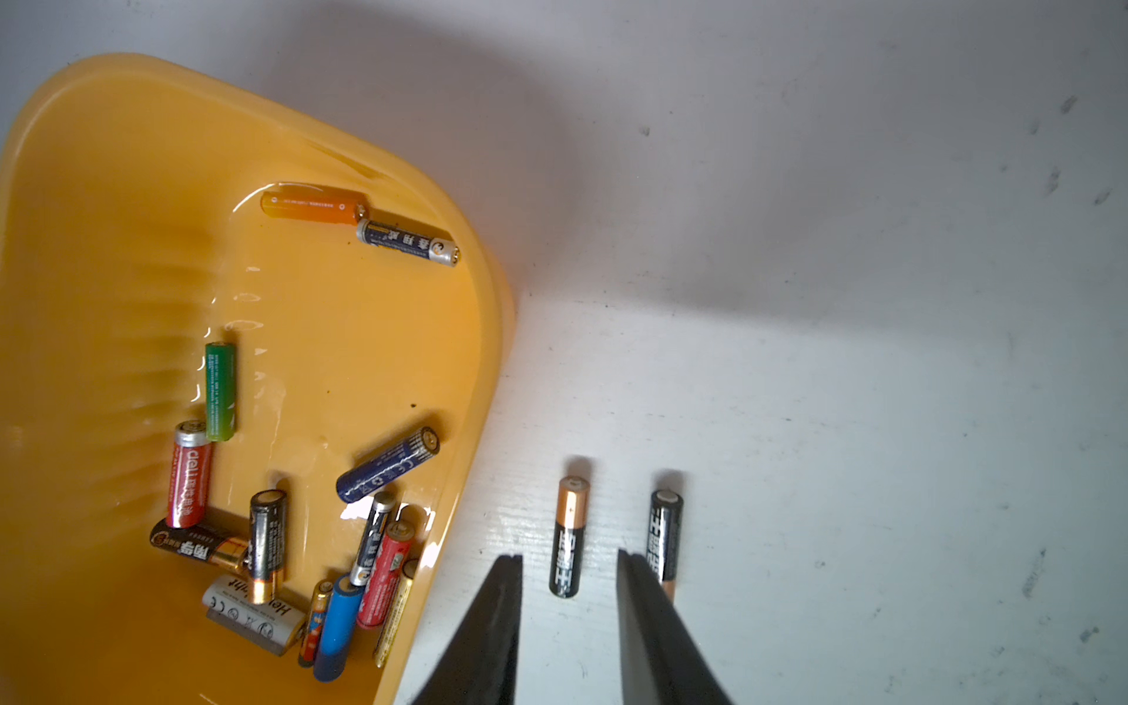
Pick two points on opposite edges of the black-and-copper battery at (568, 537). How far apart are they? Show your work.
Real size: about 4.9 cm
Edge pixels: (562, 597), (575, 477)
Size in the image = sqrt((575 - 562)^2 + (597 - 477)^2) = 121 px
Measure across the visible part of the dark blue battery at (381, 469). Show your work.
Real size: about 5.1 cm
Edge pixels: (338, 495), (438, 436)
Size in the image = sqrt((438 - 338)^2 + (495 - 436)^2) = 116 px
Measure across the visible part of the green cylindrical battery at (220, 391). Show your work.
Real size: about 4.4 cm
Edge pixels: (220, 342), (221, 440)
Size in the image = sqrt((221 - 220)^2 + (440 - 342)^2) = 98 px
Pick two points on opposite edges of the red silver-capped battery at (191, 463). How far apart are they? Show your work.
Real size: about 5.0 cm
Edge pixels: (184, 528), (196, 420)
Size in the image = sqrt((196 - 184)^2 + (528 - 420)^2) = 109 px
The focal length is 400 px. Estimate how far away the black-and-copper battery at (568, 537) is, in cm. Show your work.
Depth = focal length * real size / size in the image = 400 * 4.9 / 121 = 16.2 cm
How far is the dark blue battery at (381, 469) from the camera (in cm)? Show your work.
Depth = focal length * real size / size in the image = 400 * 5.1 / 116 = 17.6 cm
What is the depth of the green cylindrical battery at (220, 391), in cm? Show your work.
Depth = focal length * real size / size in the image = 400 * 4.4 / 98 = 18.0 cm
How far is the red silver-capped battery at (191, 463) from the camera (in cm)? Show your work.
Depth = focal length * real size / size in the image = 400 * 5.0 / 109 = 18.3 cm
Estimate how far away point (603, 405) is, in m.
0.17
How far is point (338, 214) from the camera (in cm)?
16.6
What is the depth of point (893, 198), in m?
0.15
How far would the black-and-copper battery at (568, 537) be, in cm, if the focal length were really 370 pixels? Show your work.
Depth = focal length * real size / size in the image = 370 * 4.9 / 121 = 15.0 cm
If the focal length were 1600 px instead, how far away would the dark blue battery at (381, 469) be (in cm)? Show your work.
Depth = focal length * real size / size in the image = 1600 * 5.1 / 116 = 70.3 cm
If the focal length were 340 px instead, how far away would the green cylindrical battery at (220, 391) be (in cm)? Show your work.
Depth = focal length * real size / size in the image = 340 * 4.4 / 98 = 15.3 cm
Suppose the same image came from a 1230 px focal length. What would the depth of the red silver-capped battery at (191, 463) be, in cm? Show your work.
Depth = focal length * real size / size in the image = 1230 * 5.0 / 109 = 56.4 cm
